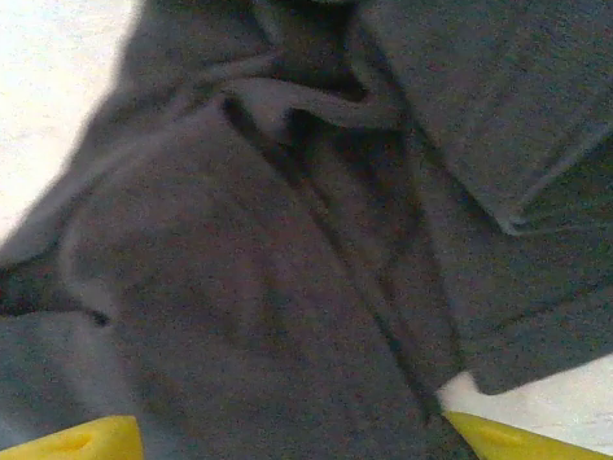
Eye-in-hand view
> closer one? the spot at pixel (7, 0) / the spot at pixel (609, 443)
The spot at pixel (609, 443).
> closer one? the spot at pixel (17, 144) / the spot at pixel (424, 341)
The spot at pixel (424, 341).
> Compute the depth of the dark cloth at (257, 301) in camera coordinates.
0.189 meters.
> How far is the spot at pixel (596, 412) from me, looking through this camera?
0.171 meters.
